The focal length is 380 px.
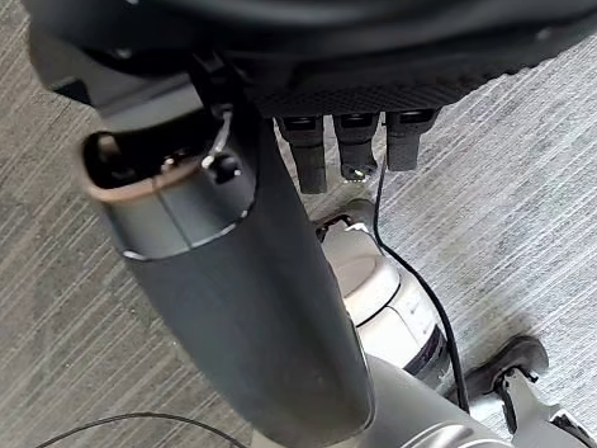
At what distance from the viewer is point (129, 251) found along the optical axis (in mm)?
68

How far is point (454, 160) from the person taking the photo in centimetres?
57.6

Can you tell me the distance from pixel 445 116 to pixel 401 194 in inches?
5.27

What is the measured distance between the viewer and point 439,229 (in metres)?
0.60

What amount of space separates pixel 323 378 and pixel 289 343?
1.7 cm

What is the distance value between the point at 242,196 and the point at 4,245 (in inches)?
32.40

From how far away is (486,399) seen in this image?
61.4cm

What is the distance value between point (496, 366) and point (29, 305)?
32.45 inches

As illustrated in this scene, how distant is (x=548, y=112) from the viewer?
0.55 m

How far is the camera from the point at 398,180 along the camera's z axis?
23.31 inches

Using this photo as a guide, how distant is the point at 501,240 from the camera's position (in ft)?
1.94

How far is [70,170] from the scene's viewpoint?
0.66 meters

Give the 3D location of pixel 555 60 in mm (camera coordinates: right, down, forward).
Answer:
(370, -235, 534)

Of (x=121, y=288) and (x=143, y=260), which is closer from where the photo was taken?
(x=143, y=260)

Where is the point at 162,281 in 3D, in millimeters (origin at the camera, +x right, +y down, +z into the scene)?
(-25, 10, 71)

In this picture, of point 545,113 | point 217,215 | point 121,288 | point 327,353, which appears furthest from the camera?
point 121,288

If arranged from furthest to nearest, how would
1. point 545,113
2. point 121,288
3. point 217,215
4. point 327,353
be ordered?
point 121,288, point 545,113, point 327,353, point 217,215

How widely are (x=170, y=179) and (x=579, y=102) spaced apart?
665 mm

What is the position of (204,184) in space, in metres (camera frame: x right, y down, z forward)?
(-0.016, -0.007, 0.064)

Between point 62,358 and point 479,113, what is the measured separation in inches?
33.15

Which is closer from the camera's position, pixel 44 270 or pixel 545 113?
pixel 545 113

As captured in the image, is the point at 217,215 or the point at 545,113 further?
the point at 545,113

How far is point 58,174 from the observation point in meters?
0.67
